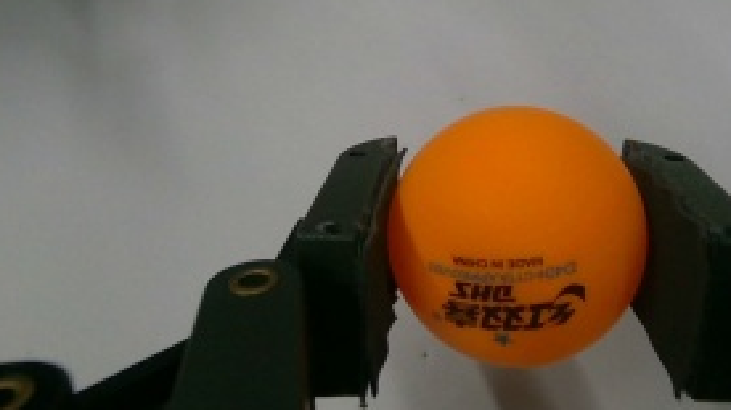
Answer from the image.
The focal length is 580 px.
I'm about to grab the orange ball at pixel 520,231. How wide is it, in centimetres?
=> 3.1 cm.
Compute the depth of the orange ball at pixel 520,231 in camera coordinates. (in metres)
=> 0.061 m.
